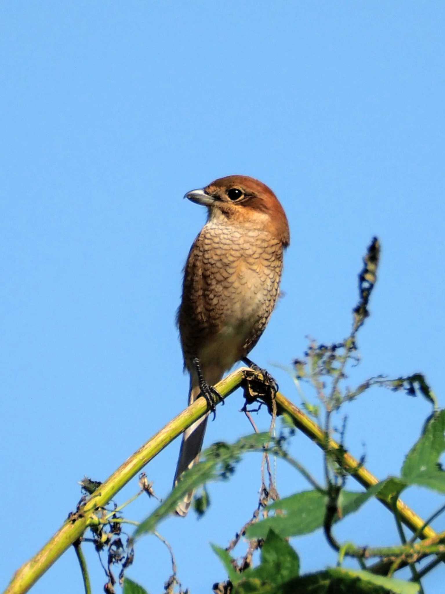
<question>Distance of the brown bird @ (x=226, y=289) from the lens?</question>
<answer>23.2 inches</answer>
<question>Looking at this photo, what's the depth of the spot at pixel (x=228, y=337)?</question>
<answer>23.7 inches</answer>
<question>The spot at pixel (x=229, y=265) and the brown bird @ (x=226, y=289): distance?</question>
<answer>0.5 inches</answer>
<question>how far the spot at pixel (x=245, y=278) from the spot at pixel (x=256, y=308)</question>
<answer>0.6 inches</answer>
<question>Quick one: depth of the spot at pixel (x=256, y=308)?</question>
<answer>23.3 inches</answer>
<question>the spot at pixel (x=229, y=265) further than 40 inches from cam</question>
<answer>no</answer>
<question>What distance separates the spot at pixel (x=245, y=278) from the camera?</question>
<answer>23.2 inches</answer>
